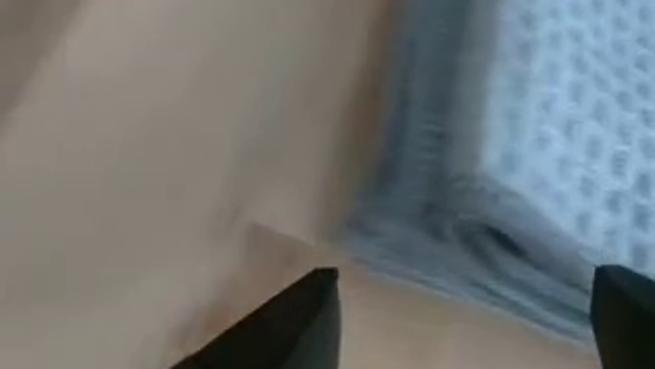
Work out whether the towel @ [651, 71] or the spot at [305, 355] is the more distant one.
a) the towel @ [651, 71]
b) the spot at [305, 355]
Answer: a
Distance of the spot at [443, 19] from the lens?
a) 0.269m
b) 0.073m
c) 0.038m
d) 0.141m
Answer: d
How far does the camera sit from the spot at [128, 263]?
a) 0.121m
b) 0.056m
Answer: a
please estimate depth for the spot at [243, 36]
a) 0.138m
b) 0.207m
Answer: a
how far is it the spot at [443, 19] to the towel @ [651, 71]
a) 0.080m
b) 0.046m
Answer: b
